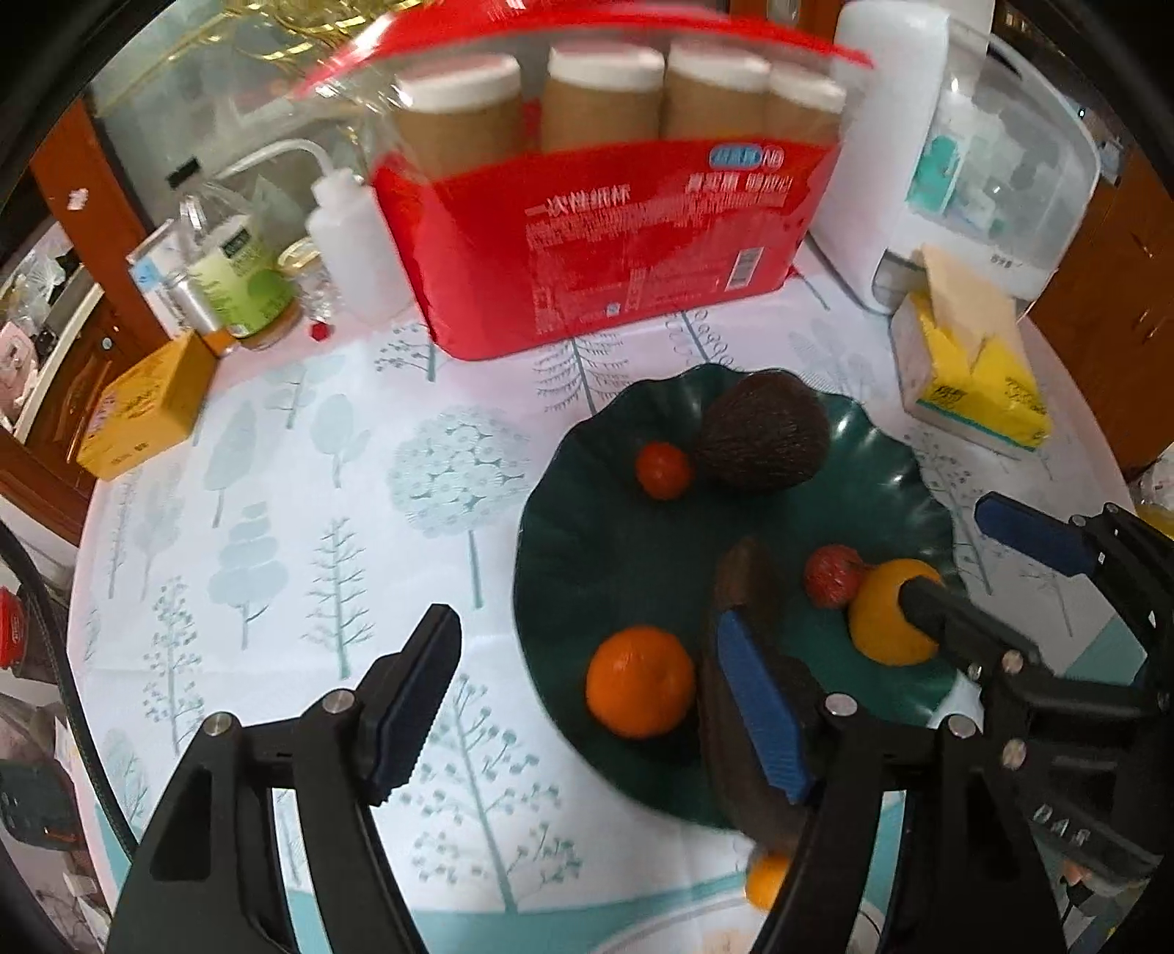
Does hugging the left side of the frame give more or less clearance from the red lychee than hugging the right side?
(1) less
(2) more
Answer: (2) more
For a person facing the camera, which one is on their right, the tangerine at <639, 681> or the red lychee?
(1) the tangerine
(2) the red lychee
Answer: (1) the tangerine
